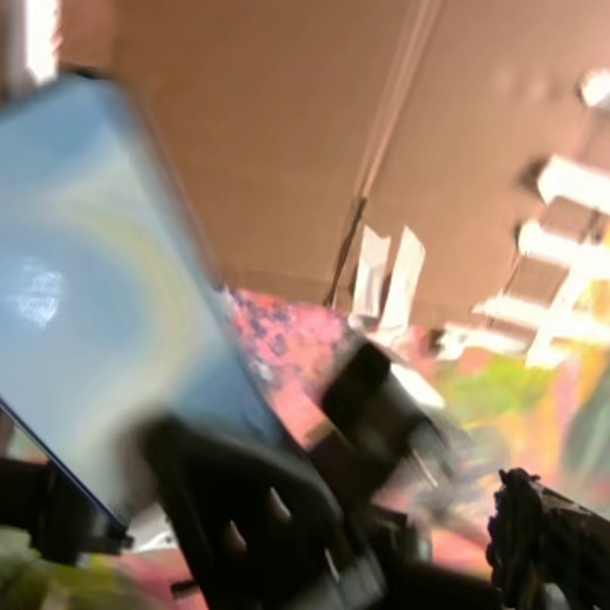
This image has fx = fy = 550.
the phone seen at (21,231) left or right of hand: left
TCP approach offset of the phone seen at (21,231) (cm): 7.6
